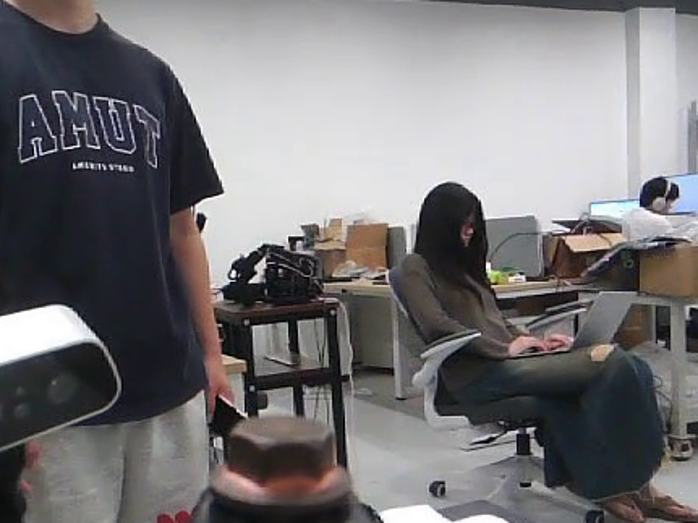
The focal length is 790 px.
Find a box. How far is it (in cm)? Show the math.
Pixel: (680, 272)
Edge pixels: (679, 245), (679, 295)
Size in the image = 295 - 245 = 50 px
Actual size: about 20.8 cm
Distance from the camera = focal length * actual size / size in the image = 790 * 20.8 / 50 = 328.6 cm
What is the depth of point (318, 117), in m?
5.297
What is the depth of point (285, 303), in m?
2.236
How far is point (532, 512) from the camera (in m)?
2.900
